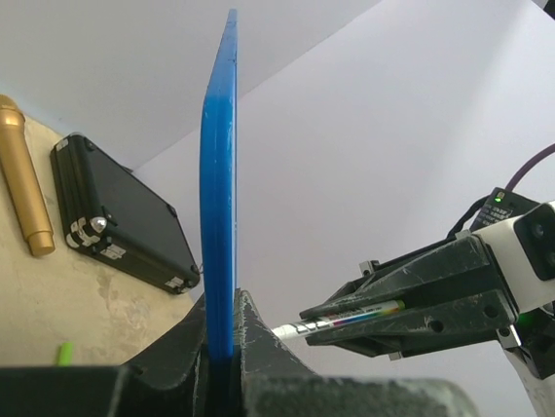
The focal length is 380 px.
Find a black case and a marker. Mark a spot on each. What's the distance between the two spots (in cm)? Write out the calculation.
Black case: at (117, 221), depth ≈ 55.0 cm
Marker: at (314, 325), depth ≈ 24.4 cm
Offset in the image plane ≈ 24.7 cm
Depth offset = 55.0 - 24.4 = 30.6 cm
Total distance = sqrt(offset in the image plane^2 + depth offset^2) = sqrt(24.7^2 + 30.6^2) = 39.3 cm
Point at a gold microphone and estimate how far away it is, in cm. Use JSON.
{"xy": [4, 119], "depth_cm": 48.5}
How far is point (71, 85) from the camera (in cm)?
64.6
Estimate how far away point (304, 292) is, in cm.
80.9
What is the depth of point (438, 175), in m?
0.785
